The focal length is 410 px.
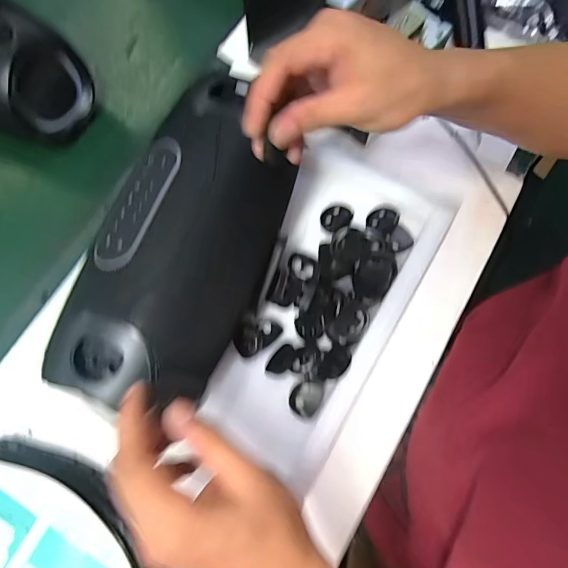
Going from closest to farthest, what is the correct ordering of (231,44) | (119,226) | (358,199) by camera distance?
(119,226) < (358,199) < (231,44)

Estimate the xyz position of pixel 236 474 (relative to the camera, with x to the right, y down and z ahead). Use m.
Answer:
(-0.028, 0.111, 0.241)

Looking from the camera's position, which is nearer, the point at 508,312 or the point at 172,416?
the point at 172,416

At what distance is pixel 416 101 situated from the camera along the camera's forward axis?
276 millimetres

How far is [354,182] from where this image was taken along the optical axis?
1.402 feet

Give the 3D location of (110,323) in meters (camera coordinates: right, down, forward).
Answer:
(-0.118, 0.027, 0.281)

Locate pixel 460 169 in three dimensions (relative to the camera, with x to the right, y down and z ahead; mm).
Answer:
(195, -127, 458)

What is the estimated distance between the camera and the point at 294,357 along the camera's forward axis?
385 millimetres

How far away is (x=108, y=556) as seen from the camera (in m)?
0.375

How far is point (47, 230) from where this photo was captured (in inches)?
24.27

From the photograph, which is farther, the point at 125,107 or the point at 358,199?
the point at 125,107

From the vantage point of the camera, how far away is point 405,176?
1.428 feet

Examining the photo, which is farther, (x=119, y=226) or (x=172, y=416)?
(x=119, y=226)

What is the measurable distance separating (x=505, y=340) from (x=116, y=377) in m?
0.282

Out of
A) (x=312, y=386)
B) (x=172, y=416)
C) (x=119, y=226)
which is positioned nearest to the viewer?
(x=172, y=416)

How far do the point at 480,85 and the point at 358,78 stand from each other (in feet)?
0.298

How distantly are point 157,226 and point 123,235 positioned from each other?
0.025 metres

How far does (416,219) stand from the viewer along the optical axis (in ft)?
1.360

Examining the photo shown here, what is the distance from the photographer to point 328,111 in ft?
0.894

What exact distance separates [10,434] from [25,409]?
0.081 ft

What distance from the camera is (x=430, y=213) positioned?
1.346ft

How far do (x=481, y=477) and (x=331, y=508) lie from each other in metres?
0.152

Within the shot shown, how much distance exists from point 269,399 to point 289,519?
0.473 ft
